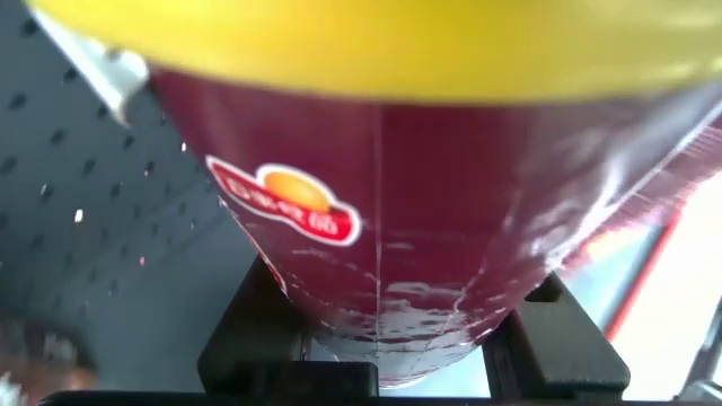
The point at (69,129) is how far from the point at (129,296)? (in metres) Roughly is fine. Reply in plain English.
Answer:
That's roughly 0.15 metres.
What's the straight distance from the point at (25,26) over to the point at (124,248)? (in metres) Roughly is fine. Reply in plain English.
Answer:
0.16 metres
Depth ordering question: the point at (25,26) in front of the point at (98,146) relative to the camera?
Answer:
yes
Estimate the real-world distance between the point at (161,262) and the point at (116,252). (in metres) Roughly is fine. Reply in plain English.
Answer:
Straight line: 0.04 metres.
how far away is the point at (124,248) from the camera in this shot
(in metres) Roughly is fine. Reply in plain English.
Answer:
0.28 metres.
